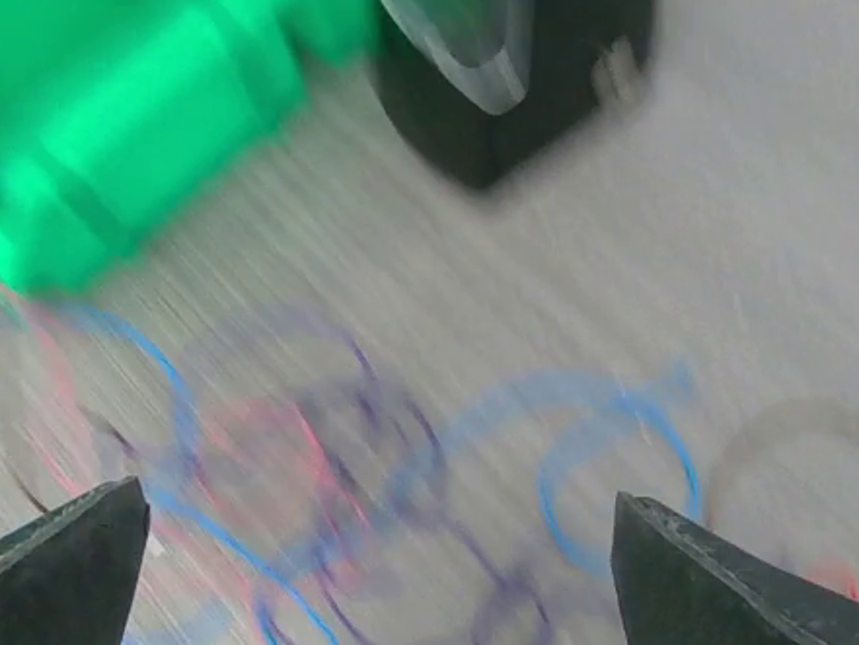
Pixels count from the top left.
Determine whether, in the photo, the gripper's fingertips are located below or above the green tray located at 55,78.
The gripper's fingertips appear below the green tray located at 55,78 in the photo.
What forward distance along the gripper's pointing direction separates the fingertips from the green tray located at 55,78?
31.4 centimetres in the pointing direction.
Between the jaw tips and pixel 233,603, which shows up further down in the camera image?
Pixel 233,603 is further down in the camera image.
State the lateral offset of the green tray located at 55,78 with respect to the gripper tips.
Roughly 16.6 centimetres to the left for the green tray located at 55,78.
